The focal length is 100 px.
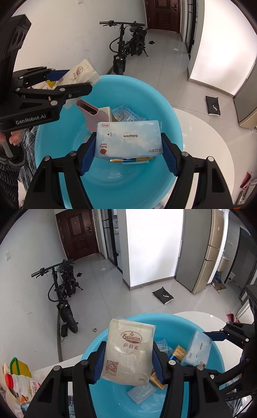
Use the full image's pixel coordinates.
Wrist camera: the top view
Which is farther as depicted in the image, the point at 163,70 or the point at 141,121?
the point at 163,70

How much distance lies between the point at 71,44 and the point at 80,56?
181 millimetres

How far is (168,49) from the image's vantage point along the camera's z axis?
179.1cm

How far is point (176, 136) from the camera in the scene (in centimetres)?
13.2

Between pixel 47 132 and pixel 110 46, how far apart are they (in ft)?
3.78

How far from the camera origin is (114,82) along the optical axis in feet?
0.74

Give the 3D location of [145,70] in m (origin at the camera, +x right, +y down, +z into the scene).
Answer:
(0.278, -0.589, 1.478)

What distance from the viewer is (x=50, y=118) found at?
7.2cm

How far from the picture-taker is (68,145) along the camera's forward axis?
0.23m

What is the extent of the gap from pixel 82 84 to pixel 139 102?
0.425 feet

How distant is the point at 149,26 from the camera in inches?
104.05

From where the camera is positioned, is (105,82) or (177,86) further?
(177,86)

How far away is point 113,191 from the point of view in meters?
0.15

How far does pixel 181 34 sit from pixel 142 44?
222.4cm

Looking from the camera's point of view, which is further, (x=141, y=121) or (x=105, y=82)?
(x=105, y=82)

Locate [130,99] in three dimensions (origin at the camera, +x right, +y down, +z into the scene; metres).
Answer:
(0.006, -0.019, 0.230)

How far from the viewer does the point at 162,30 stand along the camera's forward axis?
102.72 inches
